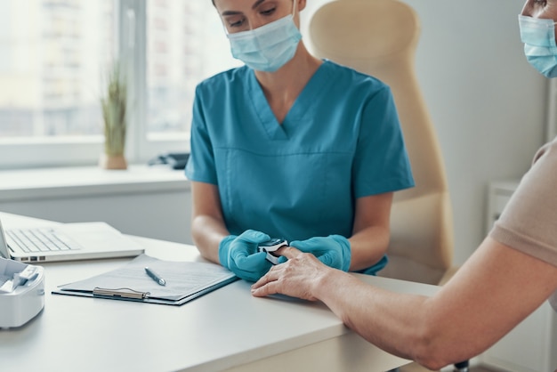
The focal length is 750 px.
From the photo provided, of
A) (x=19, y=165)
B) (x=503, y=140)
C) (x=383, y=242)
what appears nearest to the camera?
(x=383, y=242)

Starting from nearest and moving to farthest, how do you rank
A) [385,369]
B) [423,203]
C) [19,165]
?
[385,369]
[423,203]
[19,165]

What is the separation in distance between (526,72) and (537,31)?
212 centimetres

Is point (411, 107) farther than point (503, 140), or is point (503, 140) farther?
point (503, 140)

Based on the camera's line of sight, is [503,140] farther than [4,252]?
Yes

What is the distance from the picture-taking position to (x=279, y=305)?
3.80 ft

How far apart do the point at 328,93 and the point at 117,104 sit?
41.1 inches

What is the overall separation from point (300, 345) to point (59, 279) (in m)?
0.52

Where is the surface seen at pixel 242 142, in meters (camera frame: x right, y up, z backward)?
(-0.08, 0.10, -1.72)

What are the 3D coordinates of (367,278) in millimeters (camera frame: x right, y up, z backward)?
(158, -165, -1350)

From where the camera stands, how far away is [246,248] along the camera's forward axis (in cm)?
134

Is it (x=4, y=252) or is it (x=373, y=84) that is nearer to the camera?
(x=4, y=252)

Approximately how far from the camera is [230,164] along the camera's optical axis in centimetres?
172

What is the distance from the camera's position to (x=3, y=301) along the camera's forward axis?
1025mm

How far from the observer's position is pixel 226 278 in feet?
4.29

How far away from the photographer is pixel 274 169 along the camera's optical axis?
1686 mm

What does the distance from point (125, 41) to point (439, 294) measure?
6.48 ft

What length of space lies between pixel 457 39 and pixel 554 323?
1.14m

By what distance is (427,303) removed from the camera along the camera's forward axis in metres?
1.01

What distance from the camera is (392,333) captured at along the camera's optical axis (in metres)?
1.03

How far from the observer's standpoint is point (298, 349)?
103 centimetres

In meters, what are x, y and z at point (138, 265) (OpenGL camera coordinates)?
(-0.26, -0.15, -1.40)

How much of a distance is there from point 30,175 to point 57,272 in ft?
3.67
